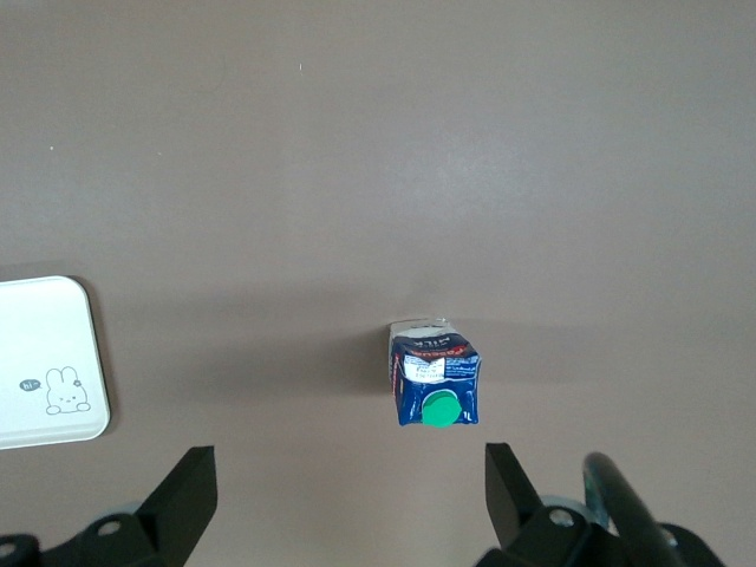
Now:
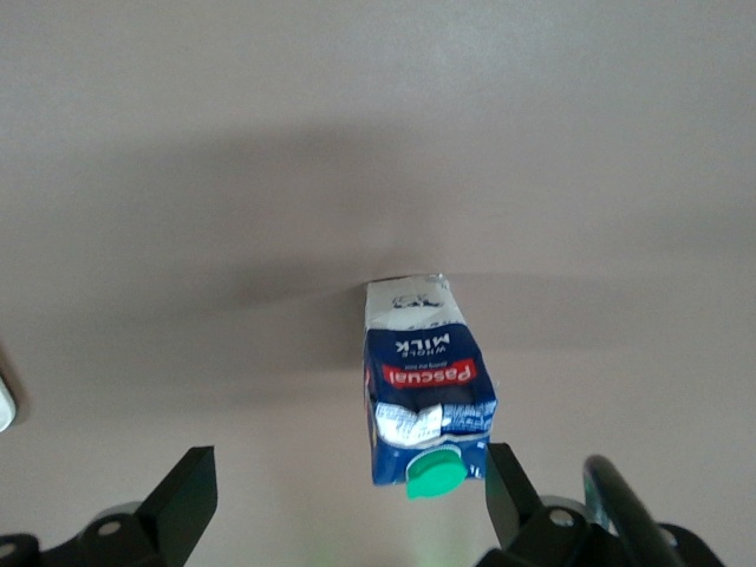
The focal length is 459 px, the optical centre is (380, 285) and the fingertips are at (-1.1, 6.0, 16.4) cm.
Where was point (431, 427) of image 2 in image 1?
[438, 371]
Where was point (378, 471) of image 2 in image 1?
[402, 412]
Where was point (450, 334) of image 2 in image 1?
[450, 337]
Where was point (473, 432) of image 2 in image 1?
[464, 376]
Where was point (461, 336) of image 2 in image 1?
[457, 338]
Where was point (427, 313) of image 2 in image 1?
[434, 330]
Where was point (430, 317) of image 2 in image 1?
[437, 331]
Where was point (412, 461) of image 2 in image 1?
[426, 398]
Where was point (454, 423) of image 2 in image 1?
[452, 369]
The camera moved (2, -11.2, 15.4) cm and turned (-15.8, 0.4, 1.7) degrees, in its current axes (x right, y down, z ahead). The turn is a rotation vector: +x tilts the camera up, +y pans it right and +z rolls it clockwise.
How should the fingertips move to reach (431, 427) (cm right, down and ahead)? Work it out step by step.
In image 1: (438, 371)
Lens distortion: small
With the camera's turn undone = (438, 371) rotated by (15.8, -0.4, -1.7) degrees = (435, 242)
Disparity in y = 242 - 427 = -185 px
Pixels from centre = 242 - 285 = -43 px
Depth = (focal length · move down - pixels from centre · move ahead) / disparity = (459 · (-11.2) - (-43) · 15.4) / (-185) = (-5140.8 - (-662.2)) / (-185) = -4478.6 / (-185) = 24.2 cm
Right of the camera = (x - centre x) · depth / focal length = (431 - 380) · 24.2 / 459 = 2.7 cm
Down from the camera = (y - centre y) · depth / focal length = (427 - 285) · 24.2 / 459 = 7.5 cm
From the fingertips = (right, down, depth) - fingertips = (2.7, 7.5, 24.2) - (-1.1, 6.0, 16.4) = (3.8, 1.5, 7.8) cm
Would the fingertips close on that exact spot? no
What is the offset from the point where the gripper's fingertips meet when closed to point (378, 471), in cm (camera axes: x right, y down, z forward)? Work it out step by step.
In image 1: (402, 412)
Lens distortion: small
With the camera's turn undone = (402, 412) rotated by (15.8, -0.4, -1.7) degrees = (400, 282)
Disparity in y = 282 - 471 = -189 px
Pixels from centre = 282 - 285 = -3 px
Depth = (focal length · move down - pixels from centre · move ahead) / disparity = (459 · (-11.2) - (-3) · 15.4) / (-189) = (-5140.8 - (-46.2)) / (-189) = -5094.6 / (-189) = 27.0 cm
Right of the camera = (x - centre x) · depth / focal length = (378 - 380) · 27.0 / 459 = -0.1 cm
Down from the camera = (y - centre y) · depth / focal length = (471 - 285) · 27.0 / 459 = 10.9 cm
From the fingertips = (right, down, depth) - fingertips = (-0.1, 10.9, 27.0) - (-1.1, 6.0, 16.4) = (1.0, 4.9, 10.6) cm
Would the fingertips close on that exact spot? no
